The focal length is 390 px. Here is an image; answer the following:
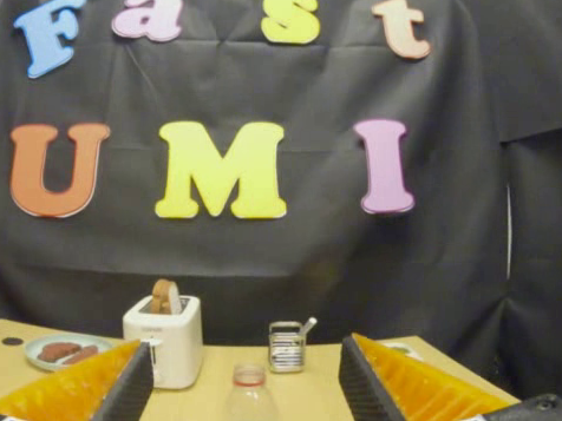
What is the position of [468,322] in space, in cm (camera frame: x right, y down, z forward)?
(57.4, 39.3, 103.9)

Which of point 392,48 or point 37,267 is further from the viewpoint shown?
point 392,48

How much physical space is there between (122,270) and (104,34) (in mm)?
902

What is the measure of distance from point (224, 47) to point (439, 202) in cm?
85.4

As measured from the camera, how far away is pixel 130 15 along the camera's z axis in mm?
1105

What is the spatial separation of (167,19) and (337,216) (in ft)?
3.027

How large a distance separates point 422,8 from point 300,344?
4.372 feet

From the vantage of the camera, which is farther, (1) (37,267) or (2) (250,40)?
(2) (250,40)

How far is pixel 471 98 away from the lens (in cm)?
112.9

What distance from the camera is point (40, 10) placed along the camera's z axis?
1.097 m

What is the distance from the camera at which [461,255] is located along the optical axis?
106.2 centimetres

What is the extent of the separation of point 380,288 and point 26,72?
141.0cm

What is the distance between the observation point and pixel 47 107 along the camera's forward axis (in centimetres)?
104.2

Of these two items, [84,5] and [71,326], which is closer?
[71,326]

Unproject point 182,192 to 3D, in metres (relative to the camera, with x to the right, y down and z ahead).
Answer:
(-0.266, -0.054, 1.025)

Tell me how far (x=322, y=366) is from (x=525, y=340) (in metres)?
0.690

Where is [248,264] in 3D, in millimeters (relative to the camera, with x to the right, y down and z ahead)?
(-83, 164, 1003)

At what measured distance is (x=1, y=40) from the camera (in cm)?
106.3

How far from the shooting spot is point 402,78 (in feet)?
3.709

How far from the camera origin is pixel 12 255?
95.2cm

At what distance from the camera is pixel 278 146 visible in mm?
1069
